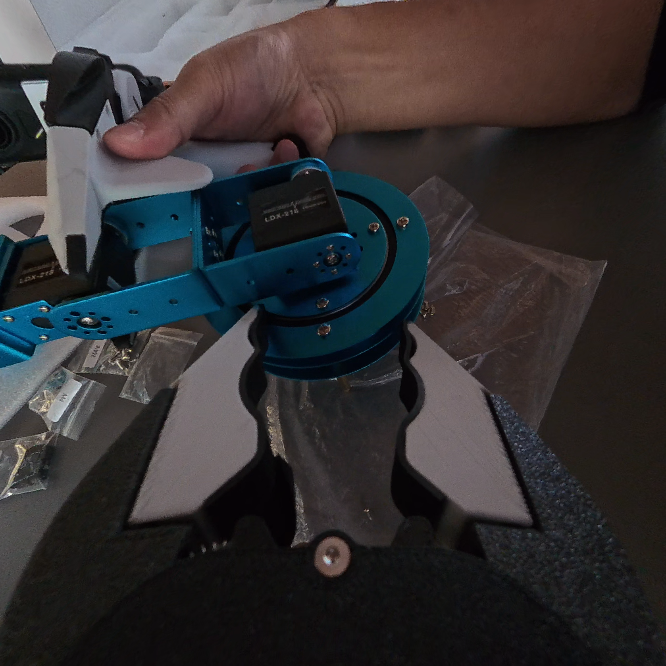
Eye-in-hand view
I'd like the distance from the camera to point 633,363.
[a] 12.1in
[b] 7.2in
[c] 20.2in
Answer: [b]
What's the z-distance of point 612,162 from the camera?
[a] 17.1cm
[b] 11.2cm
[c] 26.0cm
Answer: [c]
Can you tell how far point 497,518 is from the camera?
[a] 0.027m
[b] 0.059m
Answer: [b]
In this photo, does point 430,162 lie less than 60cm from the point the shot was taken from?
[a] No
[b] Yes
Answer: [b]
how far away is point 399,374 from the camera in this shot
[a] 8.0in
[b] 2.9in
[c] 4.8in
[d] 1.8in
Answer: [a]
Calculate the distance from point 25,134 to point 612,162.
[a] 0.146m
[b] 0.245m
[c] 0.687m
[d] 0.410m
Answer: [d]
